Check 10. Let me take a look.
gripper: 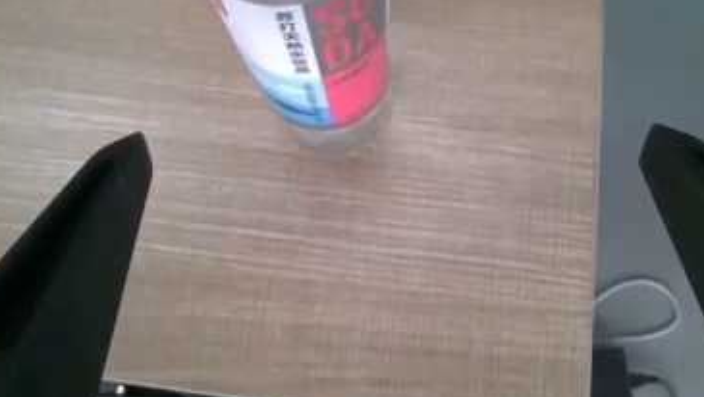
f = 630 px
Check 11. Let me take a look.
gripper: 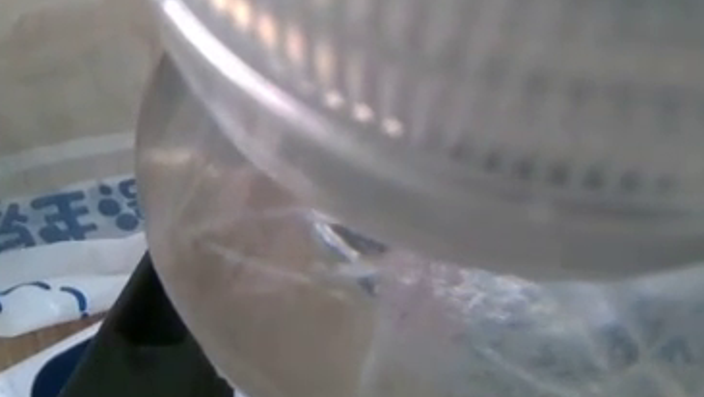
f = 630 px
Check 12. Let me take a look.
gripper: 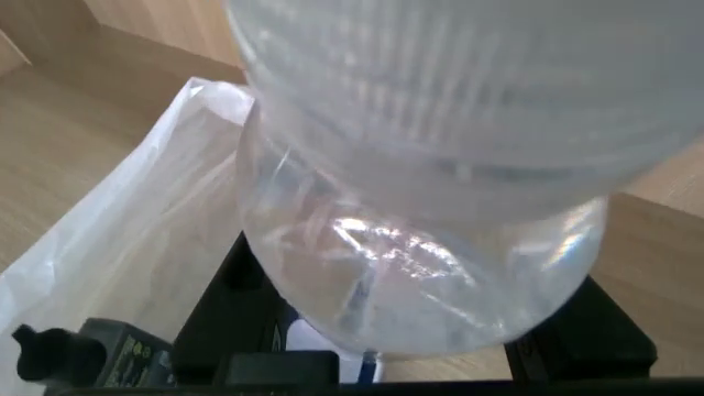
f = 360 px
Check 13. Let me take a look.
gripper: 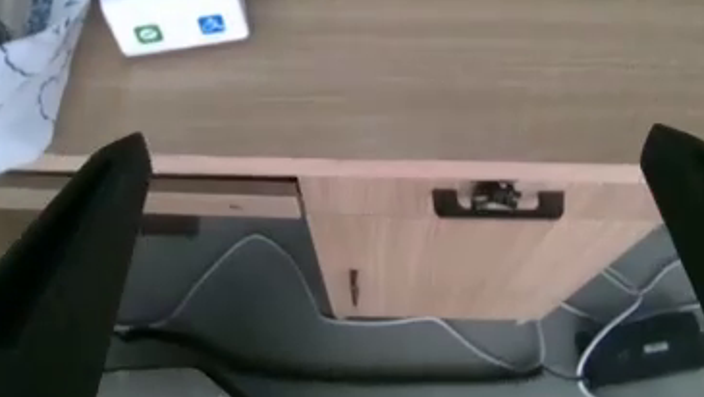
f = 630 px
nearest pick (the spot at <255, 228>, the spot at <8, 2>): the spot at <8, 2>
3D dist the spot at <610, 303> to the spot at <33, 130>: 98.0cm
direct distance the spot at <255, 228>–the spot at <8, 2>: 74.2cm
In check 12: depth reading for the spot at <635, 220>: 42.0cm
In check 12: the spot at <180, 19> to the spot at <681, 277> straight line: 79.7cm
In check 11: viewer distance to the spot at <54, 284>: 19.7cm
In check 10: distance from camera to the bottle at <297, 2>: 16.7cm
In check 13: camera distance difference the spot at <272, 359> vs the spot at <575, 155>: 64.3cm
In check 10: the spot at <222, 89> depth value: 33.0cm
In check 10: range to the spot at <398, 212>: 30.8cm
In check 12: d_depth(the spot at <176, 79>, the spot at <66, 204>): 15.3cm
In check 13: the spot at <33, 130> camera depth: 43.3cm
